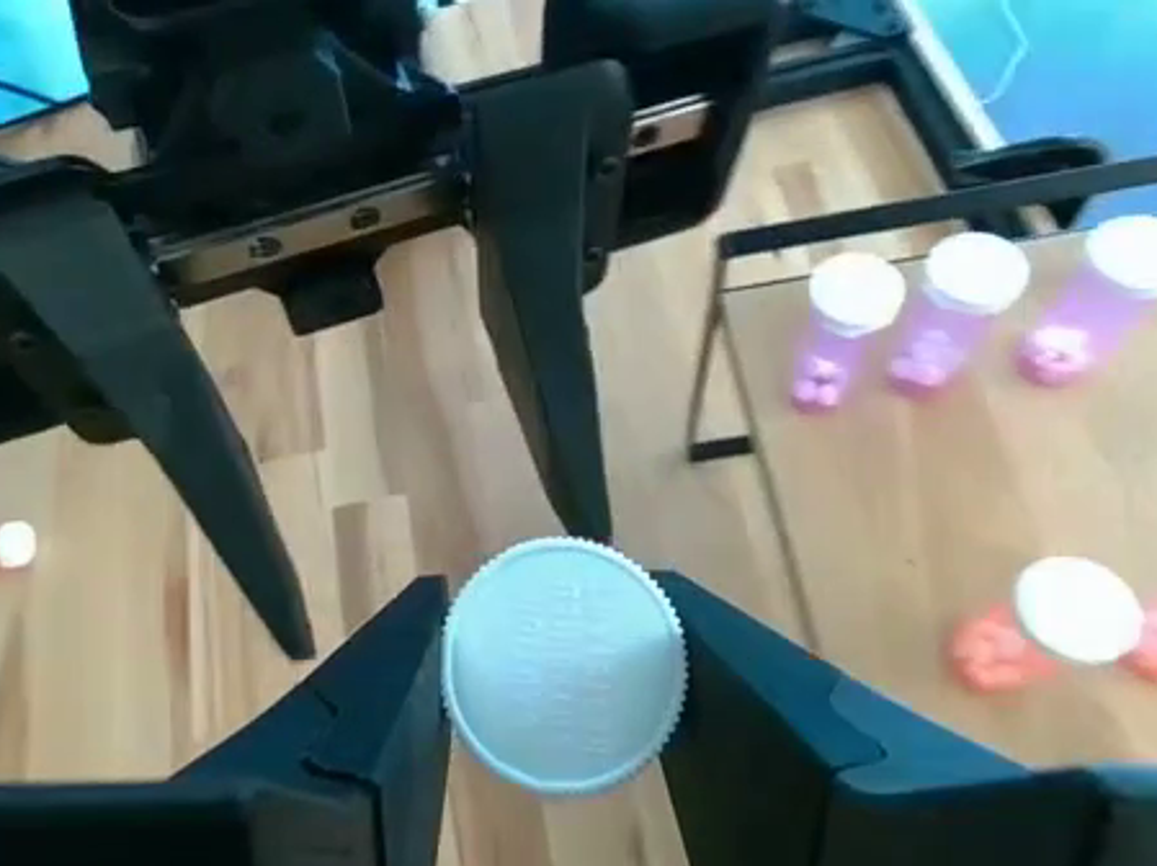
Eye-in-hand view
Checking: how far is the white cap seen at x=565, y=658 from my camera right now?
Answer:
8.9 cm or so.
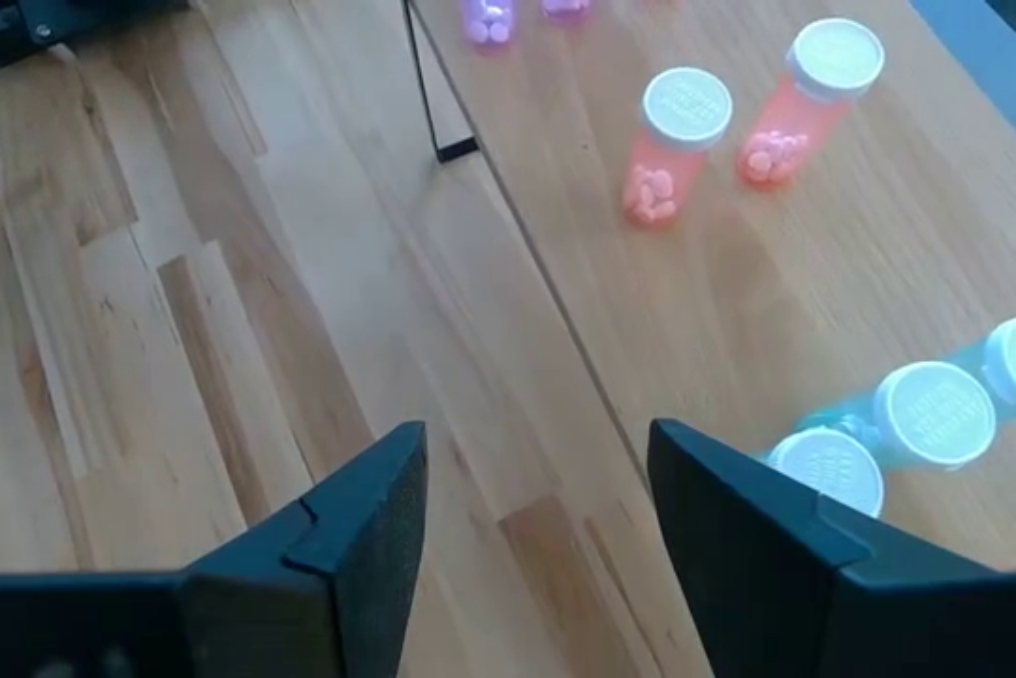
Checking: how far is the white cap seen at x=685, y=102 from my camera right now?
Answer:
18.2 cm or so.
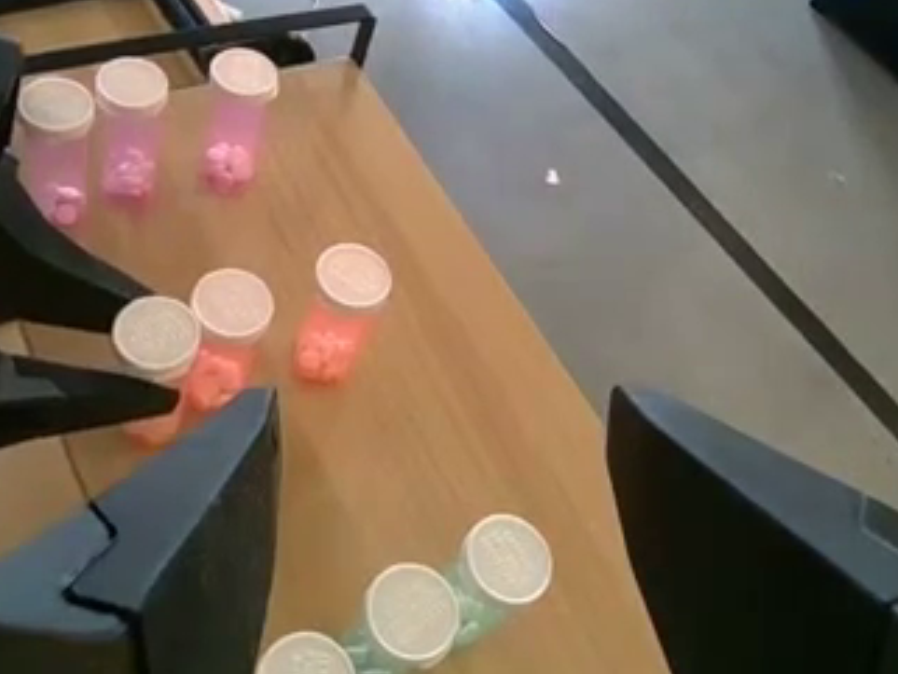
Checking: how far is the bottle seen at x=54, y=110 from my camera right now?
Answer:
31.9 cm or so.
